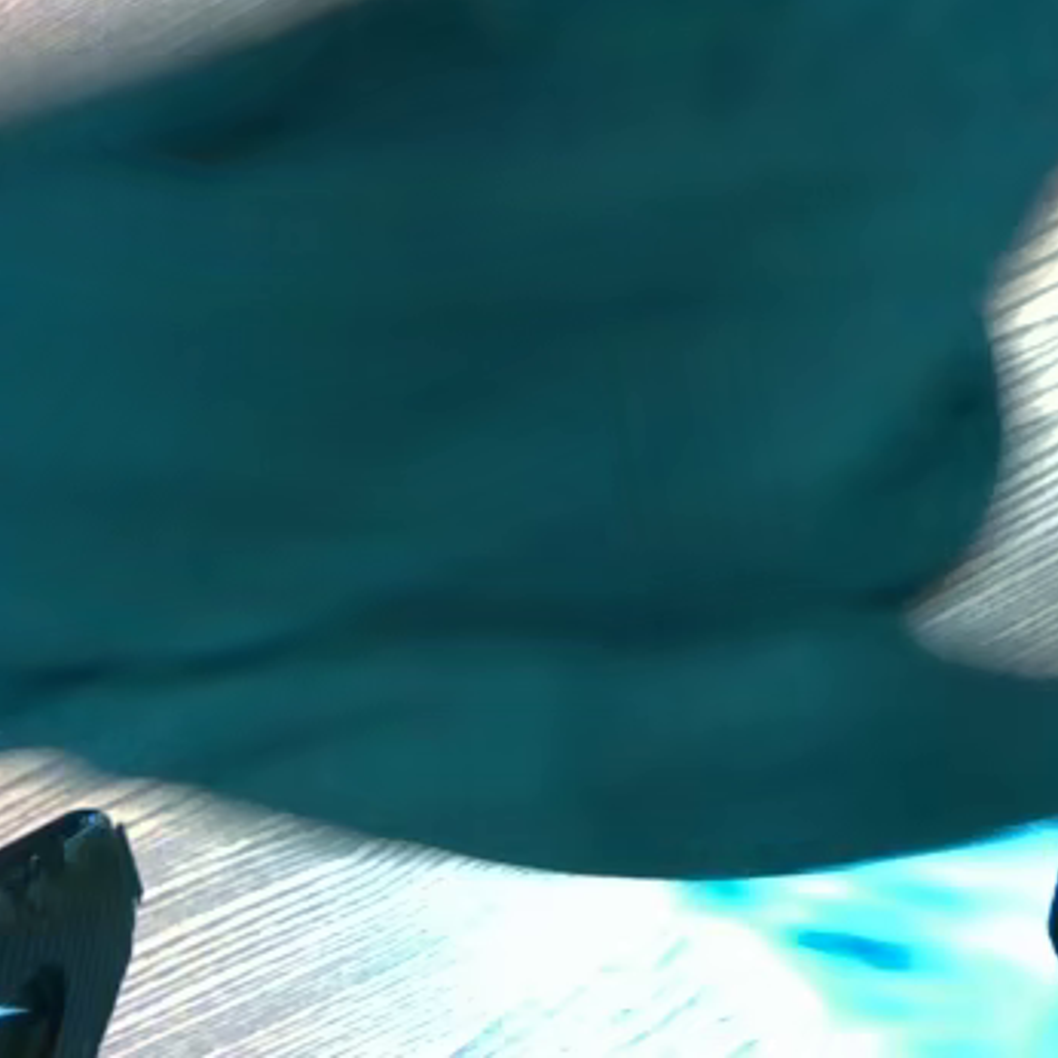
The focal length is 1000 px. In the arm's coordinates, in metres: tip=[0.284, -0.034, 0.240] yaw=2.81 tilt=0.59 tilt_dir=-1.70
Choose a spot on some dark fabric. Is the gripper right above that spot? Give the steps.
Dark fabric: pixel (328, 432)
Where the gripper would land: (691, 715)
Error right in the image ≈ -0.133 m
Error up in the image ≈ 0.101 m
Image right, in the arm's axes = (cos(yaw), sin(yaw)) = (cos(2.81), sin(2.81)) = (-0.946, 0.326)
Image up, in the arm's axes = (-sin(yaw), cos(yaw)) = (-0.326, -0.946)
Move = error right · image right + error up · image up = -0.133 · (-0.946, 0.326) + 0.101 · (-0.326, -0.946) = (0.093, -0.139) m
Target = tip + move = (0.284, -0.034) + (0.093, -0.139) = (0.377, -0.173) m
Distance to move = √(0.093² + (-0.139)²) = 0.167 m
Lined up (within 0.02 m)? 0.167 ≥ 0.02, so no
